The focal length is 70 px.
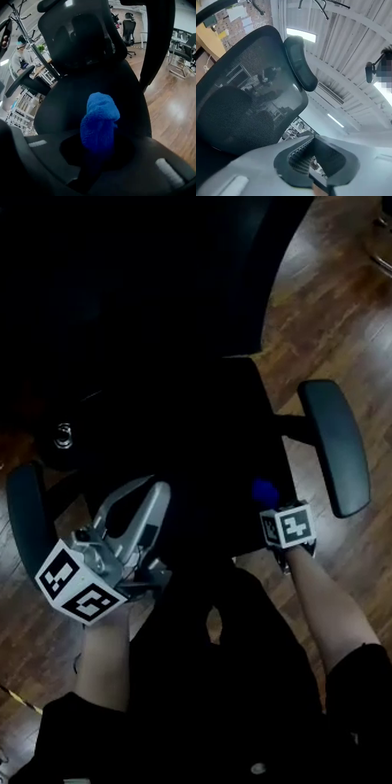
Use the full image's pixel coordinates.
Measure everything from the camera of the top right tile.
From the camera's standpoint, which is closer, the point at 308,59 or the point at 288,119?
the point at 288,119

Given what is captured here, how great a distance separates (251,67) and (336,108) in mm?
3277

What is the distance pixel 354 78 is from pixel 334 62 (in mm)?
829

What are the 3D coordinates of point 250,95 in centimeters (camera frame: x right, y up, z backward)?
(-17.1, 1.1, -26.6)

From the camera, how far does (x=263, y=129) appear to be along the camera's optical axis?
318 millimetres

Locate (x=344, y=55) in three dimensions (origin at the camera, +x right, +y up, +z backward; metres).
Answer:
(1.314, 1.199, -1.439)

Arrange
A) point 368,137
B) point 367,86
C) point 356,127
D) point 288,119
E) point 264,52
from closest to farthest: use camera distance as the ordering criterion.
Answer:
point 264,52, point 288,119, point 367,86, point 368,137, point 356,127

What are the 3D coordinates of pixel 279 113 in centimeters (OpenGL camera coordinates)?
(-7.7, -8.4, -38.1)

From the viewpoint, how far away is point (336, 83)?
227.1 centimetres

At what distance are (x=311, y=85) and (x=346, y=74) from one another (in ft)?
6.76

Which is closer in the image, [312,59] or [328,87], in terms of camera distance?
[312,59]

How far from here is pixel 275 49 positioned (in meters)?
0.29

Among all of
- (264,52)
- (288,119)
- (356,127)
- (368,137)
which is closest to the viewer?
(264,52)

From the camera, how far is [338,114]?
2.99 meters

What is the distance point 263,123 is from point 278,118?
0.282ft

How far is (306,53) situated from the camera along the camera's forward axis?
8.011 feet

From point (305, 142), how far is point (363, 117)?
11.606ft

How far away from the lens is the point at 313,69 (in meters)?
2.79

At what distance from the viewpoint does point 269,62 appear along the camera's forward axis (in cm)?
29.4

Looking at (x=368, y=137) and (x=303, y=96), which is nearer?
(x=303, y=96)

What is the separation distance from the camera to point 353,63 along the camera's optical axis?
1342 millimetres

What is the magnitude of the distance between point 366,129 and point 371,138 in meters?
0.62

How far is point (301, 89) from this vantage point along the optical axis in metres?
0.47
